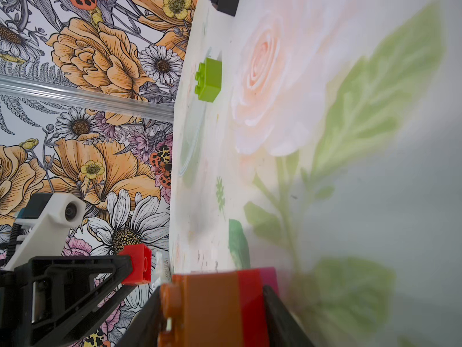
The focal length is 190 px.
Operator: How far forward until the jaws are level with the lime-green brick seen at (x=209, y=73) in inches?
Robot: 7.1 inches
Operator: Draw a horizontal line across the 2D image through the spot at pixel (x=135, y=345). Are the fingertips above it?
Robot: yes
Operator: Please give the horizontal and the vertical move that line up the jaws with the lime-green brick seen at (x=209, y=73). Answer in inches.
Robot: 0.2 inches left and 3.6 inches up
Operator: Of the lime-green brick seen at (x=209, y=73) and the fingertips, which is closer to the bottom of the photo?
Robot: the fingertips
